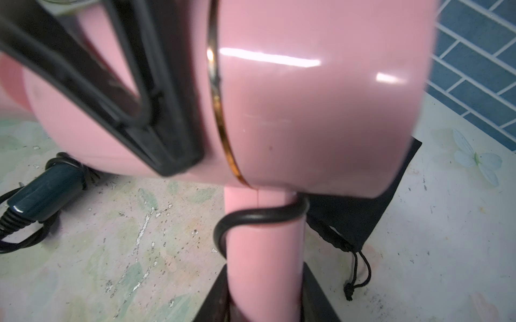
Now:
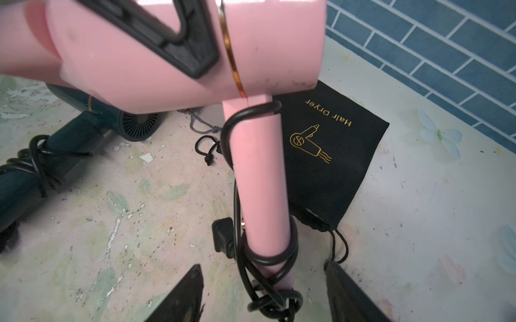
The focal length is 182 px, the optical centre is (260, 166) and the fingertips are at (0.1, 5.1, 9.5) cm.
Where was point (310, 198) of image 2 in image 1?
[335, 215]
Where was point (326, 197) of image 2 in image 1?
[351, 215]
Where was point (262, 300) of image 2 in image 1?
out of view
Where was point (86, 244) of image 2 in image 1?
[117, 238]
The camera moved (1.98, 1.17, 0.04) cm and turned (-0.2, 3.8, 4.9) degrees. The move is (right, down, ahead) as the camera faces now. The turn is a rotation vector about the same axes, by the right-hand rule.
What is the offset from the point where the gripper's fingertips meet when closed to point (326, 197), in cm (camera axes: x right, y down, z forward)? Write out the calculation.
Same point in image 1: (351, 215)
Lens distortion: small
Corrected for the turn = (351, 215) rotated by (0.2, -3.8, -4.9) degrees = (340, 206)
Shift in x = 340 - 326 = 14 px
Pixels from centre = 340 - 260 = 80 px
Depth = (focal length * move right - pixels from centre * move ahead) / shift = (182 * 1.98 - 80 * 0.04) / 14 = (360.36 - 3.2) / 14 = 357.16 / 14 = 25.5 cm
Right of the camera: about 9.3 cm
Down from the camera: about 4.0 cm
From the fingertips = (right, down, depth) - fingertips = (9.3, 4.0, 25.5) - (0.1, 5.1, 9.5) = (9.2, -1.1, 16.0) cm
Would the fingertips close on that exact spot? no
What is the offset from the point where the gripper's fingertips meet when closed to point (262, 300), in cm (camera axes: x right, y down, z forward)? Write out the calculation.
Same point in image 1: out of view, so can't triangulate
Depth: about 13.2 cm
Right of the camera: about 0.2 cm
Down from the camera: about 9.1 cm
From the fingertips = (right, down, depth) - fingertips = (0.2, 9.1, 13.2) - (0.1, 5.1, 9.5) = (0.1, 4.0, 3.7) cm
Would the fingertips close on that exact spot? no
